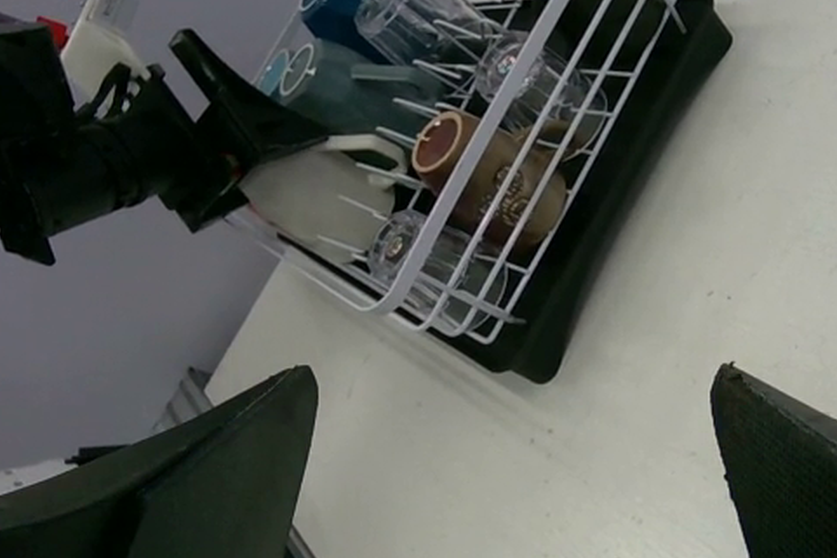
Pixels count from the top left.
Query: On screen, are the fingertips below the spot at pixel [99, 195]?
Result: Yes.
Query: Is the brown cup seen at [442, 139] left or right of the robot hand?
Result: The brown cup seen at [442, 139]? left.
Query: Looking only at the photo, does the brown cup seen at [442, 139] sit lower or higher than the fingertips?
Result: The brown cup seen at [442, 139] is higher in the photo.
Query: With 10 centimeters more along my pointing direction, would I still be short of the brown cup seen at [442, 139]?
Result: Yes.
